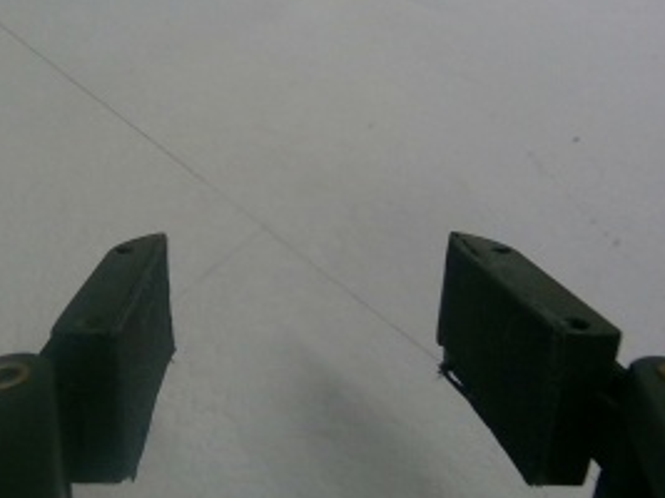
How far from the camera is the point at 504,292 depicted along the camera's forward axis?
0.276ft

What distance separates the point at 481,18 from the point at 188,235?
16.9 cm

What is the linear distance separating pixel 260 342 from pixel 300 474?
1.41 inches

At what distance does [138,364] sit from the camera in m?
0.076

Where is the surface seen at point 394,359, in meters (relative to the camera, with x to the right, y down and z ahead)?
(0.016, 0.030, 0.150)

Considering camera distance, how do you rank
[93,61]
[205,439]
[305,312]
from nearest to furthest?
1. [205,439]
2. [305,312]
3. [93,61]

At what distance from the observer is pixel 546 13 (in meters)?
0.255

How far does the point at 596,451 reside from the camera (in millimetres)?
76

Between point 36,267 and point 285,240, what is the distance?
0.077 m

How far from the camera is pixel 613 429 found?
73 millimetres

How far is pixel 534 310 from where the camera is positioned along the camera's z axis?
7.8 centimetres

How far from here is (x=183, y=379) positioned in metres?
0.140

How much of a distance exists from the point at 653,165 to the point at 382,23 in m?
0.120

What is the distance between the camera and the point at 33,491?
1.87 inches

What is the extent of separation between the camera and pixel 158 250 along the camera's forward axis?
91mm

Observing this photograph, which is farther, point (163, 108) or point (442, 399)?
point (163, 108)

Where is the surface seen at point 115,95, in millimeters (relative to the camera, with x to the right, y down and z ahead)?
(-85, -61, 204)

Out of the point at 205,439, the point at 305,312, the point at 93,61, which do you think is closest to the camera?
the point at 205,439

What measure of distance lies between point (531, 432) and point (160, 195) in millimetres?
136

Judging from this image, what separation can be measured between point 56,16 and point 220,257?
160 mm

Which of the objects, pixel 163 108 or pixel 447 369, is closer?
pixel 447 369

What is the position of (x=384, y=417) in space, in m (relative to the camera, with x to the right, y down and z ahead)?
(0.013, 0.042, 0.140)

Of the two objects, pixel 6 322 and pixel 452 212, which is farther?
pixel 452 212
